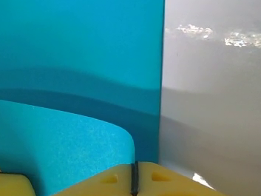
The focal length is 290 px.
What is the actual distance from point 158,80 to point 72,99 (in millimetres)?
43

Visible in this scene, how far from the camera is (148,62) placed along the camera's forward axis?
0.103 meters

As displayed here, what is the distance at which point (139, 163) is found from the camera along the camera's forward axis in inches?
3.55

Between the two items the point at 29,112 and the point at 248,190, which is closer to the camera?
the point at 248,190

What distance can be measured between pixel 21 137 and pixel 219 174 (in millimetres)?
80

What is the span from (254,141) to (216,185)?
21 mm

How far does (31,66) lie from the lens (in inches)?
5.42

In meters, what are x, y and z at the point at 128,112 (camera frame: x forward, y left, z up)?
(0.113, 0.001, -0.005)

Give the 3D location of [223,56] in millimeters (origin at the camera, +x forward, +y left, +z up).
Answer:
(85, -27, 12)

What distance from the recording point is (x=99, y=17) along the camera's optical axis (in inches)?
4.46

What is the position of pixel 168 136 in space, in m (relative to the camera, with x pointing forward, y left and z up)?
(0.105, -0.014, -0.013)

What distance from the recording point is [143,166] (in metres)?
0.087

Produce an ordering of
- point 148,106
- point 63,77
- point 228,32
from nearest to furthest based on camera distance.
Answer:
1. point 228,32
2. point 148,106
3. point 63,77

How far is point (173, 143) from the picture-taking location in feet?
0.341

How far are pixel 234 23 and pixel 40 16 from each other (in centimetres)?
9.0

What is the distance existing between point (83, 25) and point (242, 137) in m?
0.074

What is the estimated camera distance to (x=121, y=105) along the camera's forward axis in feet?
0.374

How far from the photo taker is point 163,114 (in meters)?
0.105

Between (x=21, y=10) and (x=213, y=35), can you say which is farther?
(x=21, y=10)

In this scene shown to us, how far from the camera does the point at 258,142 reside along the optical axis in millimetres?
83

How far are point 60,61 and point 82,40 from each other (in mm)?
16

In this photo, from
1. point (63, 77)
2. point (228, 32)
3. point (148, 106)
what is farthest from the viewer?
point (63, 77)

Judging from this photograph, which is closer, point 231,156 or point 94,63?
point 231,156
